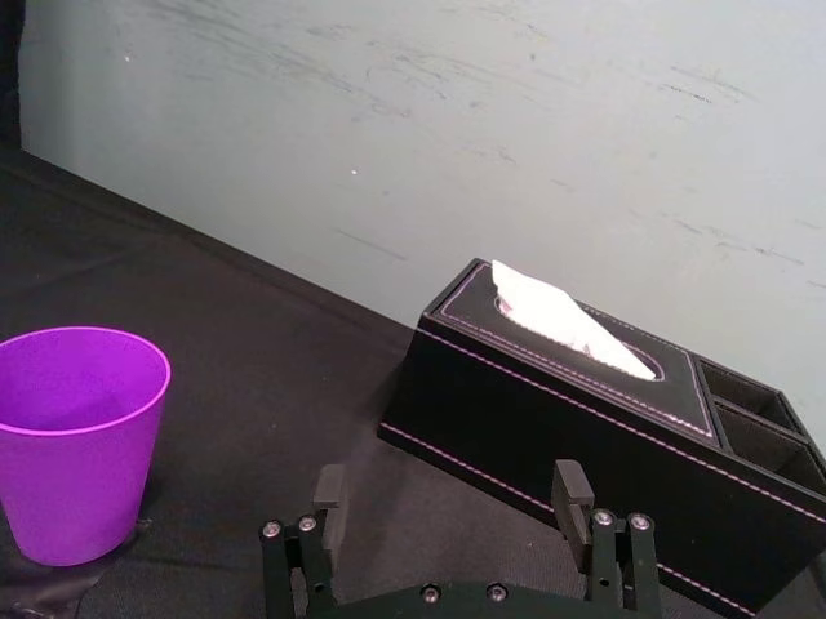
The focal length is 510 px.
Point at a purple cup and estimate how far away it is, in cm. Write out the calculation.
Location: (81, 387)
Edges: (85, 326), (85, 561)
Span in pixels = 561 − 326 = 235 px
Physical span ≈ 9.5 cm
Depth = focal length × physical span / span in pixels = 510 × 9.5 / 235 = 20.6 cm
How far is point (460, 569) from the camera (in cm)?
26.2
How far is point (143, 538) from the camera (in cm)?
22.4
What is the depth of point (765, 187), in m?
0.54
